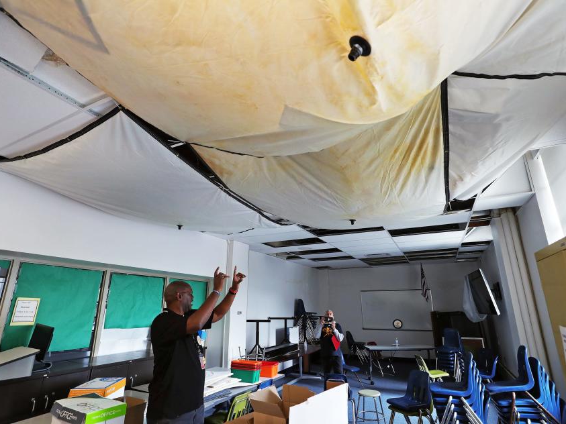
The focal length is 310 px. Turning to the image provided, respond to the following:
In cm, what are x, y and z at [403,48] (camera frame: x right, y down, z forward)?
(37, -50, 94)

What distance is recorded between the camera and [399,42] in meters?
0.92

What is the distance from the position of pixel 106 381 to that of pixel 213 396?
36.6 inches

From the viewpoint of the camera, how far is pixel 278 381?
6373mm

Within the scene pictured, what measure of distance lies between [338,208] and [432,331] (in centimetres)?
766

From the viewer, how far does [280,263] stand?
774cm

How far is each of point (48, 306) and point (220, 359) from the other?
2.69 meters

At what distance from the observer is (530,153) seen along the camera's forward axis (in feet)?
10.4

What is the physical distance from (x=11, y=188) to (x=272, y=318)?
16.8ft

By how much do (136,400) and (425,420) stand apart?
159 inches

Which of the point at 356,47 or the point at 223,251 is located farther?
the point at 223,251

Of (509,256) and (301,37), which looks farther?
(509,256)

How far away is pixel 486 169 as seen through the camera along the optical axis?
2112 mm

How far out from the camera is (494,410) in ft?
15.6

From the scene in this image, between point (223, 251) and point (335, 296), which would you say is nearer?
point (223, 251)

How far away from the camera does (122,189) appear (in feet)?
8.22

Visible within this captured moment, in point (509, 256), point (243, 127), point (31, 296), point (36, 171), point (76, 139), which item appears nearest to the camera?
point (243, 127)

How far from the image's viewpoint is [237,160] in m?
2.00

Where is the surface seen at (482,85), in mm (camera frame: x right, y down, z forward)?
(873, -554, 1342)

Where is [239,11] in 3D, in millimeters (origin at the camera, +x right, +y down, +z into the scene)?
(-125, -576, 889)

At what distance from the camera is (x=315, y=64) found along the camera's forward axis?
1.03m

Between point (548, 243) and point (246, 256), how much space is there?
441cm

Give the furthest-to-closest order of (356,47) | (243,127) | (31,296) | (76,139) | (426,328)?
(426,328), (31,296), (76,139), (243,127), (356,47)
